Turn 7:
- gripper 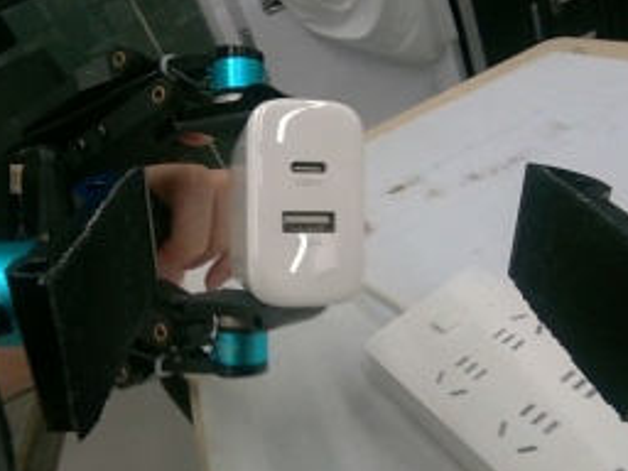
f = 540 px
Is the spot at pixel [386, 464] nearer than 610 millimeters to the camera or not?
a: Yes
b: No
a
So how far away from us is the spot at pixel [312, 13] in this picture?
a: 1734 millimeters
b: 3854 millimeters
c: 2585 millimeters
a
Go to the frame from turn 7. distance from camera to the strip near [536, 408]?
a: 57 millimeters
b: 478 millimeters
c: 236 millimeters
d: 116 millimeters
c
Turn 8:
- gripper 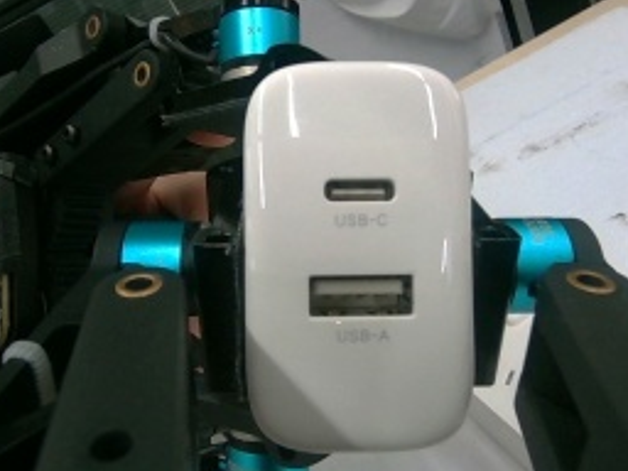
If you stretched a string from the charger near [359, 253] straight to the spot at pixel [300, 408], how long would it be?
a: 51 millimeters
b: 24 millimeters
b
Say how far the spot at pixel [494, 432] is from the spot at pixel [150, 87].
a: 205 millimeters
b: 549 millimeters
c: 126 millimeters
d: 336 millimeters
a
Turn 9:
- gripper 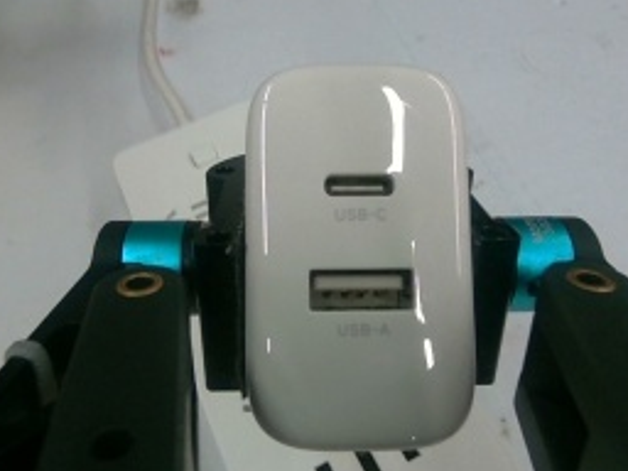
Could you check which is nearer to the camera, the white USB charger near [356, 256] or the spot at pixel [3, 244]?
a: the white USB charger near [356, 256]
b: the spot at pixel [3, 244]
a
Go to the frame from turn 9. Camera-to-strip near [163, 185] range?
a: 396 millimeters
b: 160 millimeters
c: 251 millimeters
c
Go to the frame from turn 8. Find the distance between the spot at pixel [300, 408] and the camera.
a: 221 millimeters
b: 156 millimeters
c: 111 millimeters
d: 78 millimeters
d
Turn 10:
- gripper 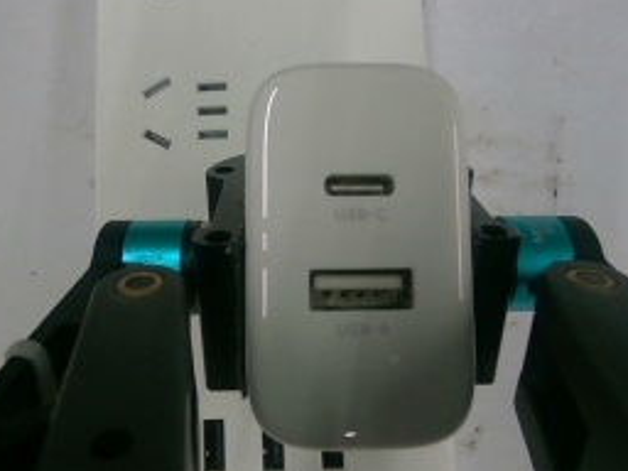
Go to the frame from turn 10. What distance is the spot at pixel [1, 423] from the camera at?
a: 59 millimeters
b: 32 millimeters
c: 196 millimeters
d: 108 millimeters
a
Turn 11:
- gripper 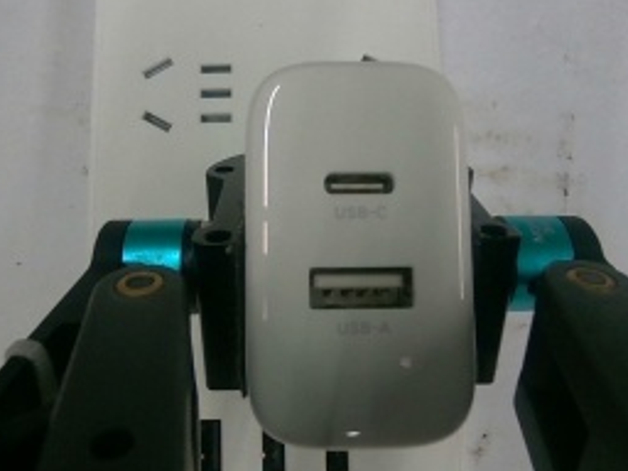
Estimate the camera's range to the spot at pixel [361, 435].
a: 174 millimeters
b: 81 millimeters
b
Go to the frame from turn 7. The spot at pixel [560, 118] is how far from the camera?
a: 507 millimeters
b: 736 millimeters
a
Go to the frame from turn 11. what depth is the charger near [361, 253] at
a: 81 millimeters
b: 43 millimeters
a
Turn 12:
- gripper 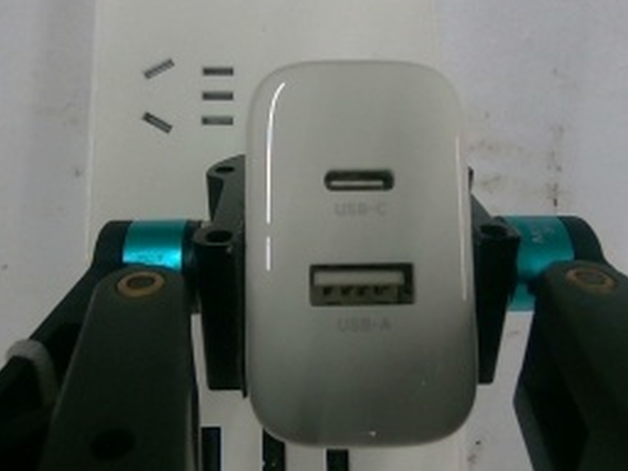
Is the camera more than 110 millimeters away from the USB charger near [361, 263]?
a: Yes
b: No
b
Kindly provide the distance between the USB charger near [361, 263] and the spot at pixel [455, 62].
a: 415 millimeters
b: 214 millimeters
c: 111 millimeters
c
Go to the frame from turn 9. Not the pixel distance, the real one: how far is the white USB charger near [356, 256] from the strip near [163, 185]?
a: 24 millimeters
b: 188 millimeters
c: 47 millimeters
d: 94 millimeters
b
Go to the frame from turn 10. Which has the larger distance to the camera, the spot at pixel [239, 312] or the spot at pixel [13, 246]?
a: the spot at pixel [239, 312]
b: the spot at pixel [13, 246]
b
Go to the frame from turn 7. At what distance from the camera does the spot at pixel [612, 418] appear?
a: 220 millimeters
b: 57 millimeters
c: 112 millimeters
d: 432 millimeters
a
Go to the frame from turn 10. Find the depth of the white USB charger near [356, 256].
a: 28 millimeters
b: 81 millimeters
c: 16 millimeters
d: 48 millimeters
b
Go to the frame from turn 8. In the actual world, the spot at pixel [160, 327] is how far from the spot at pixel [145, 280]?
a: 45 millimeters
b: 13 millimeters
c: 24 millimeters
b
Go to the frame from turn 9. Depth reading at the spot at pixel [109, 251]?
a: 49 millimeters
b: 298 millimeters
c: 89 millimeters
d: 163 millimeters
c
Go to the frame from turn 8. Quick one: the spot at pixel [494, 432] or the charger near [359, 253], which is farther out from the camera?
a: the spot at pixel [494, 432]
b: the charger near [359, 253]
a
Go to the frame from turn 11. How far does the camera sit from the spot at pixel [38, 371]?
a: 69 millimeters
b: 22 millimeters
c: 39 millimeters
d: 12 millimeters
a
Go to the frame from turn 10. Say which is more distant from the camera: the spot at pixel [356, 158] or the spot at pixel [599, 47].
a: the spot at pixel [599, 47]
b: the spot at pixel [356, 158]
a
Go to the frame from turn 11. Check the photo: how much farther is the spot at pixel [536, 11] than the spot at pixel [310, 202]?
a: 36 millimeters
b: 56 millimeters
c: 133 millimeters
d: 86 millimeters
d
